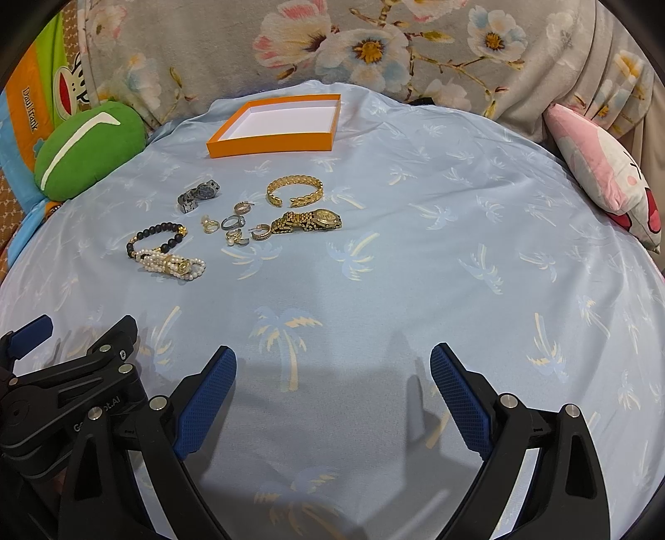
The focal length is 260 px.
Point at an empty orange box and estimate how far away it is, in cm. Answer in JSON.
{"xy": [270, 145], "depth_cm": 34.5}
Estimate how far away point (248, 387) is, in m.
0.124
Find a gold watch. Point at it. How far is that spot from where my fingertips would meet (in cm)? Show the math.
Where the fingertips would meet: at (336, 350), depth ≈ 12.9 cm
Gold watch: at (307, 221), depth ≈ 20.8 cm
Ahead = object depth - fingertip depth = 20.8 - 12.9 = 7.9 cm
Right of the fingertips ≈ -2.3 cm
Down from the fingertips ≈ -8.4 cm
Distance = sqrt(ahead^2 + right^2 + down^2) = sqrt(7.9^2 + (-2.3)^2 + (-8.4)^2) = 11.8 cm
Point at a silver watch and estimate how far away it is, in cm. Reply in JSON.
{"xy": [198, 195], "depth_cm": 25.1}
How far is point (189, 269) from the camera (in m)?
0.176
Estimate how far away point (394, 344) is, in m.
0.142
